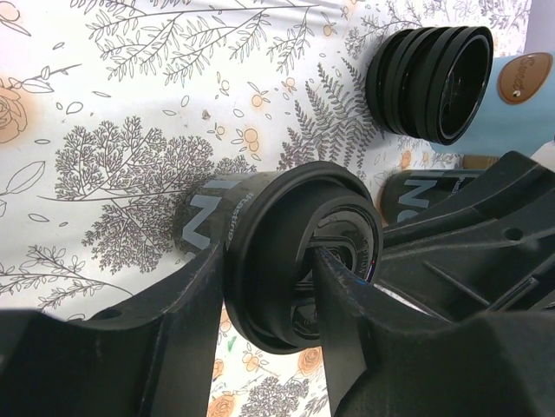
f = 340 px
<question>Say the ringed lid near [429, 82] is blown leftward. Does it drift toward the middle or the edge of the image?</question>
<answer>the middle</answer>
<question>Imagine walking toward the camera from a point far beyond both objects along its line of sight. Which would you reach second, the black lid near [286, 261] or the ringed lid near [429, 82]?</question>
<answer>the black lid</answer>
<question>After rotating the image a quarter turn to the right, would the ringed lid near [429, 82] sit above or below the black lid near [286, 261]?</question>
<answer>below</answer>
